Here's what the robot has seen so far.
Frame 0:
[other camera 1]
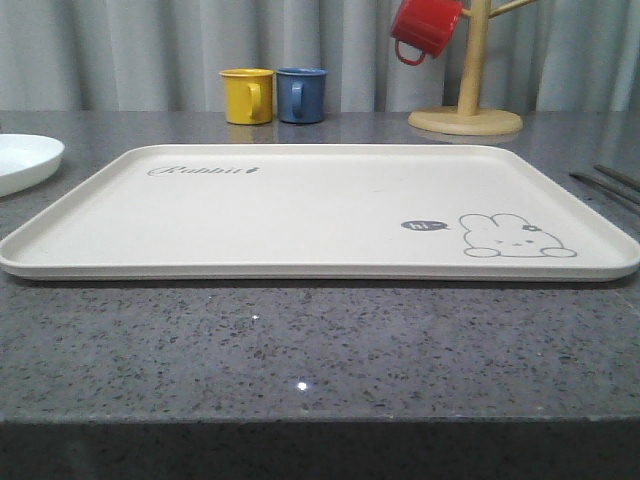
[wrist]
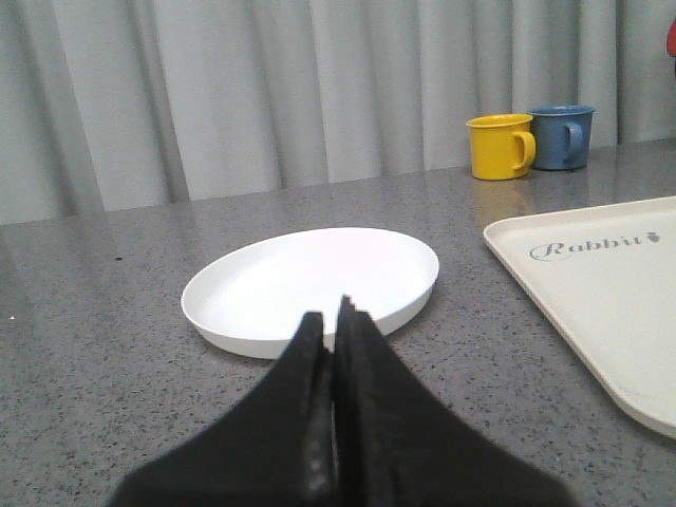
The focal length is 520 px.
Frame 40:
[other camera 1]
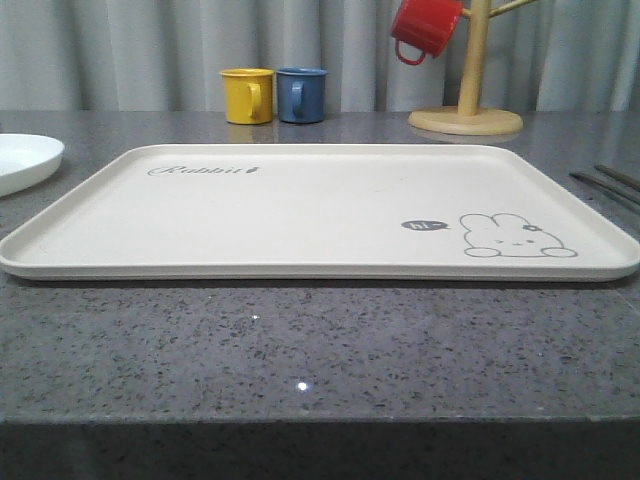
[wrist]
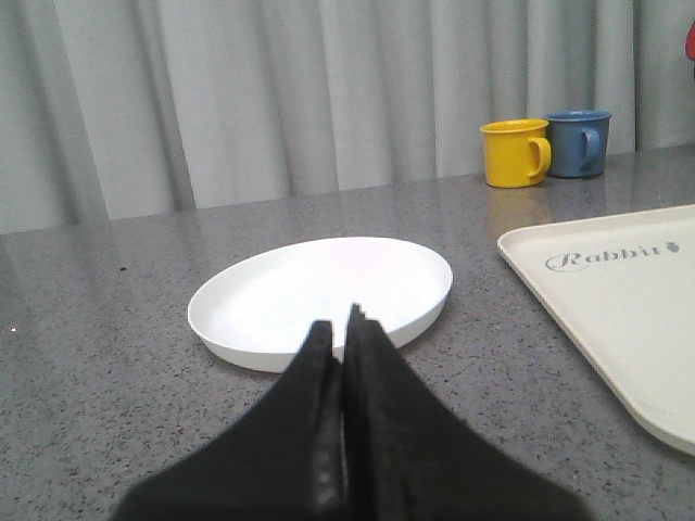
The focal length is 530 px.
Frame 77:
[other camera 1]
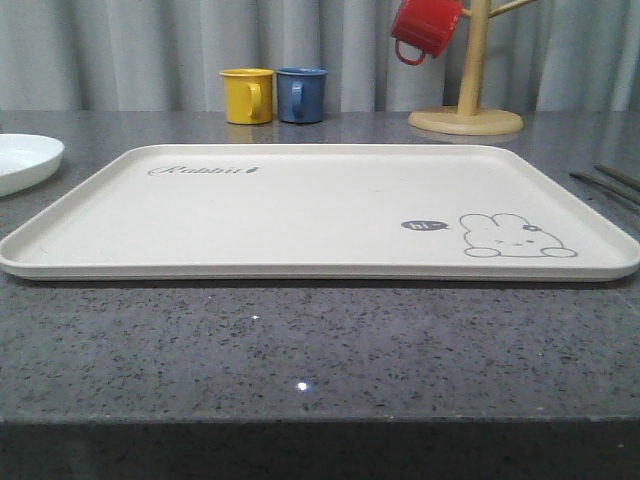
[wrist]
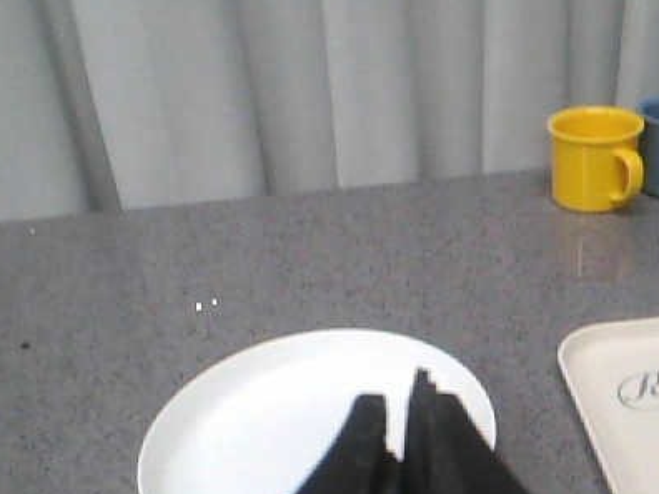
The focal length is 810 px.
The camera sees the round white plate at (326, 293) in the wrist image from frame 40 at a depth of 16in.
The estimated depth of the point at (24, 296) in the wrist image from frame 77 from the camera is 25in.
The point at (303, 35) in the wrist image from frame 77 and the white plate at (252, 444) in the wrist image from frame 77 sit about 15in from each other.
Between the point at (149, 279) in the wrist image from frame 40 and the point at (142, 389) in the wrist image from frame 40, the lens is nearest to the point at (142, 389) in the wrist image from frame 40.
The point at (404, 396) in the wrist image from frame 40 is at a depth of 3in.
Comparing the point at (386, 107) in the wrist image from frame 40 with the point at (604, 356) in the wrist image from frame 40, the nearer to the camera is the point at (604, 356) in the wrist image from frame 40.
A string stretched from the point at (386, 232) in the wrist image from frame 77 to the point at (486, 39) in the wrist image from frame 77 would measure 7in.
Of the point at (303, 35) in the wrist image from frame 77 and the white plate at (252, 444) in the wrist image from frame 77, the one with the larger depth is the point at (303, 35) in the wrist image from frame 77.
